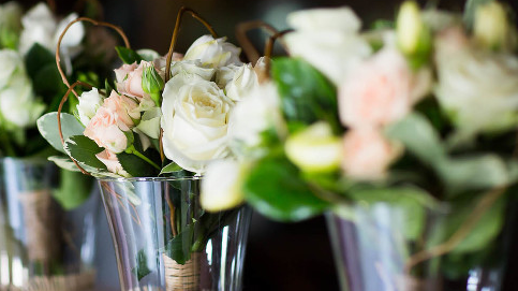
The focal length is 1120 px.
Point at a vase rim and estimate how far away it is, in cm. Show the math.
Pixel: (149, 178)
Edges: (94, 177), (202, 178)
Size in the image = sqrt((202 - 94)^2 + (178 - 177)^2) = 108 px
Real size ≈ 7.8 cm
Distance from the camera = focal length * real size / size in the image = 1120 * 7.8 / 108 = 80.9 cm
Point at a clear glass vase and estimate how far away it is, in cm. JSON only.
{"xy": [174, 244], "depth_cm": 83.0}
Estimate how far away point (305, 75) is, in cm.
73.4
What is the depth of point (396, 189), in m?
0.702
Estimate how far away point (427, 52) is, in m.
0.705
